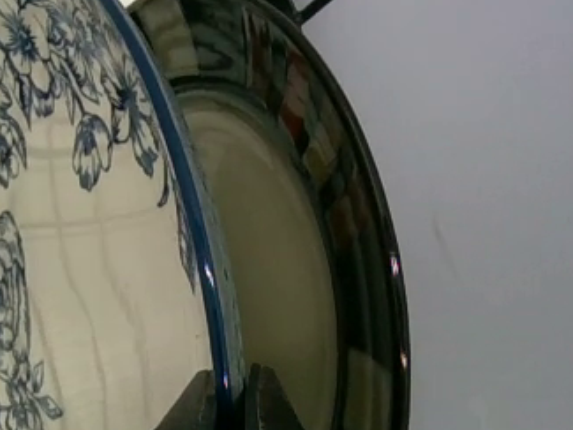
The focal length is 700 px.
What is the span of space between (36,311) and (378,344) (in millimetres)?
124

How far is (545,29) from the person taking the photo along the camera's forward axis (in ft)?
1.20

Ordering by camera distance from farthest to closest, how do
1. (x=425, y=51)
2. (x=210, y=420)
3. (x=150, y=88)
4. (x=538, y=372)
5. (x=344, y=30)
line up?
1. (x=344, y=30)
2. (x=425, y=51)
3. (x=538, y=372)
4. (x=150, y=88)
5. (x=210, y=420)

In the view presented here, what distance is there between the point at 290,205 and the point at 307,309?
0.03m

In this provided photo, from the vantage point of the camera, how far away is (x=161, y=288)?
188 millimetres

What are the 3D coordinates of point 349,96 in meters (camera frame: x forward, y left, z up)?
(0.470, -0.041, 0.077)

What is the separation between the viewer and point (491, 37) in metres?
0.39

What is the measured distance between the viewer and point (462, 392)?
388 mm

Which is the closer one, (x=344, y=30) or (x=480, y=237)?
(x=480, y=237)

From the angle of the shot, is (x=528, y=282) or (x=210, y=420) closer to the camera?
(x=210, y=420)

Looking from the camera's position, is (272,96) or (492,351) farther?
(492,351)

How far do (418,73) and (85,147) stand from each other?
27.0 cm

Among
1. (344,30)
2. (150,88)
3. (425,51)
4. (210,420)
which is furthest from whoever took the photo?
(344,30)

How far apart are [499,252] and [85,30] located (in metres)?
0.27

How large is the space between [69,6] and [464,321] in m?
0.28

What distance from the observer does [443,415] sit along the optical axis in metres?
0.40

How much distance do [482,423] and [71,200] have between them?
0.27 meters

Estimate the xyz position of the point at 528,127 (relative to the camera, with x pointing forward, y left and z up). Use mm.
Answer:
(369, -124, 44)

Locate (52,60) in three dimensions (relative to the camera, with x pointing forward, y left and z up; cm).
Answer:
(20.4, 6.8, 4.4)

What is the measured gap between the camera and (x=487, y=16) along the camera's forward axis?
1.289 ft

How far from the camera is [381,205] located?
17.6 centimetres

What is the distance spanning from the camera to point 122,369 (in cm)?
20.3

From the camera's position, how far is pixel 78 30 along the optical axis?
0.600 ft
